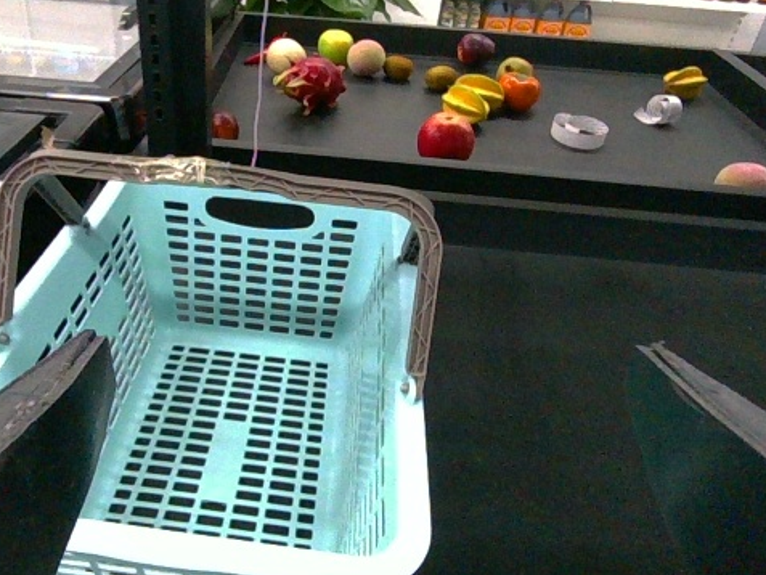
the grey-brown handle lateral displacement from the jaws = Left: 18 cm.
jaw tips to the grey-brown handle forward along the tool axis = 31 cm.
